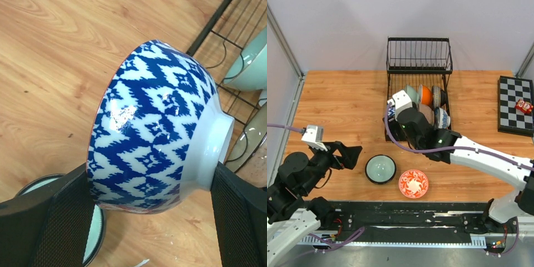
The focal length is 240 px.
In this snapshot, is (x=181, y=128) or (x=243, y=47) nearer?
(x=181, y=128)

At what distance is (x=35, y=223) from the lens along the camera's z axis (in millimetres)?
80

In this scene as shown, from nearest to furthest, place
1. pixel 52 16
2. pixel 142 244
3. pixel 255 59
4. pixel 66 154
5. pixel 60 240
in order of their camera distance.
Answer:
pixel 60 240 → pixel 255 59 → pixel 142 244 → pixel 66 154 → pixel 52 16

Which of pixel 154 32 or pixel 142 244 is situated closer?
pixel 142 244

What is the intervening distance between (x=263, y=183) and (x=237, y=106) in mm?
160

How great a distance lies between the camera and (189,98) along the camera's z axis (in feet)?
0.381

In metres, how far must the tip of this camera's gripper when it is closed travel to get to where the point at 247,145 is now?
0.258

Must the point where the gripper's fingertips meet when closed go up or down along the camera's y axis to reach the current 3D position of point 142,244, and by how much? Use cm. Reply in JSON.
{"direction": "down", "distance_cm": 14.4}

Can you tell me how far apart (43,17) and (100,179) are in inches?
17.55

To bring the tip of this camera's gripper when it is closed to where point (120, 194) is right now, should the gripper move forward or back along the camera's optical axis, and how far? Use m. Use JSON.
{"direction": "back", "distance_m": 0.027}

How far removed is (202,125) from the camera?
0.389 ft

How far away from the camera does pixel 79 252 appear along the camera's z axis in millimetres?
117

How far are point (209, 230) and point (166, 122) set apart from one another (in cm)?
30.1

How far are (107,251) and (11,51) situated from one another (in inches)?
14.69

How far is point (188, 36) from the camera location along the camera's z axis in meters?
0.444

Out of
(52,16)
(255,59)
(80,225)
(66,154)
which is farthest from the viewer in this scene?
(52,16)

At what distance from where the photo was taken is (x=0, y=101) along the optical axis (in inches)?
16.63

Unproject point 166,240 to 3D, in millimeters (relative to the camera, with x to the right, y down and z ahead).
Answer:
(50, 158, 350)

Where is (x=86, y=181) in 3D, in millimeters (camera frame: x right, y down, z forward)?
(-23, 24, 125)

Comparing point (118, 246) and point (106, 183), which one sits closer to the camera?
point (106, 183)

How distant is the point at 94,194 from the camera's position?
0.417ft

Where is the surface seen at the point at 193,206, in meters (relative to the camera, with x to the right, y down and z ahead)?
(0.093, 0.113, 0.361)

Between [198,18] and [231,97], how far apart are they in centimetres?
17.9

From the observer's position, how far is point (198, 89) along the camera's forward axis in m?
0.121

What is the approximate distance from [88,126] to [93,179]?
290 mm

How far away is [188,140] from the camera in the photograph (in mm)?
115

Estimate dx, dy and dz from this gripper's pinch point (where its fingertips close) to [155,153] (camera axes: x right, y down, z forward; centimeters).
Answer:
(-0.3, -0.9, -3.8)
